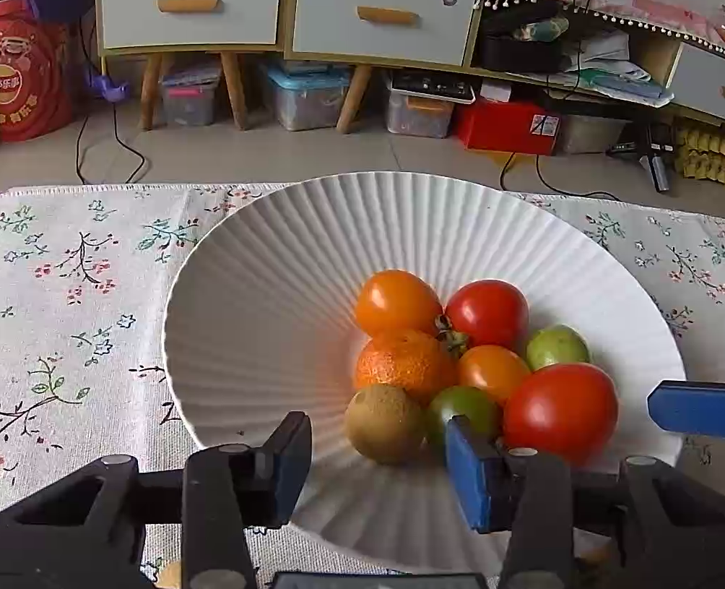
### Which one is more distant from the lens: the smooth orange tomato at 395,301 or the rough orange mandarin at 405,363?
smooth orange tomato

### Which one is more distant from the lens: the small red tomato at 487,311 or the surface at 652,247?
surface at 652,247

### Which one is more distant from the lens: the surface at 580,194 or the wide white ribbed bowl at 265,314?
surface at 580,194

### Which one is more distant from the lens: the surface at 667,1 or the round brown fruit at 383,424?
surface at 667,1

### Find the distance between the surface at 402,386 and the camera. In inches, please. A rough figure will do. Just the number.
7

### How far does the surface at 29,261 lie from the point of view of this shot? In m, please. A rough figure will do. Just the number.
0.26

